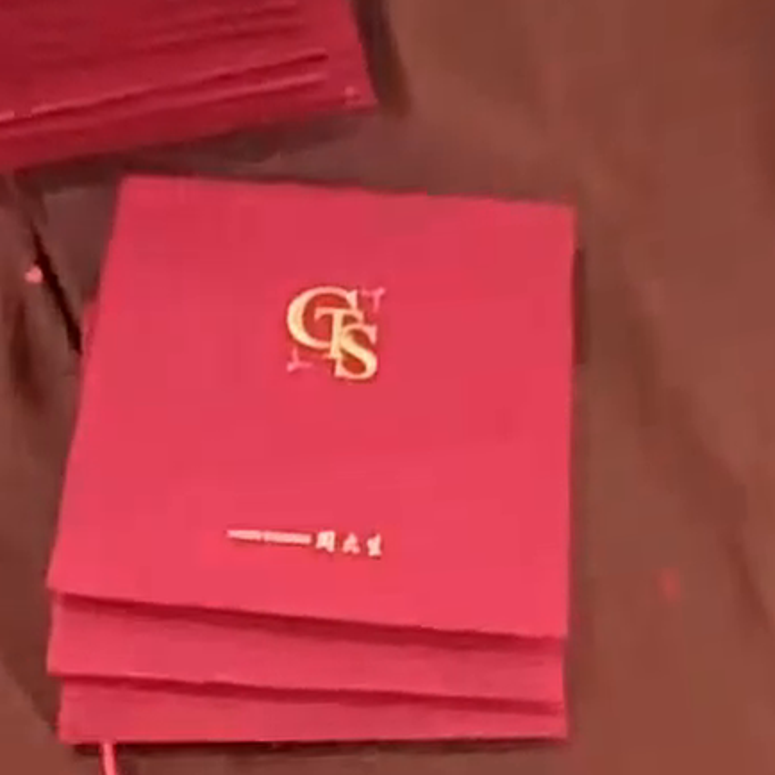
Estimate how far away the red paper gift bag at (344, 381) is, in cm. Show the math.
Endpoints: (78, 407), (571, 407)
True span ≈ 14.2 cm
Apparent span = 571 - 78 = 493 px
Focal length ≈ 1330 px
Depth = focal length · true span / apparent span = 1330 · 14.2 / 493 = 38.3 cm
